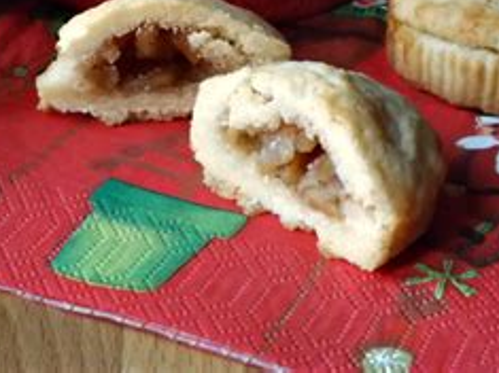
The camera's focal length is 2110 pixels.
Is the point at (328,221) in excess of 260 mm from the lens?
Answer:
Yes
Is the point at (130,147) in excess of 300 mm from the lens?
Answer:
Yes
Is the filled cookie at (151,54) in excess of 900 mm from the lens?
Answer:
No
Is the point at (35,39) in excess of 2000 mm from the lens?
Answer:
No
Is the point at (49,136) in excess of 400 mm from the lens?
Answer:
Yes
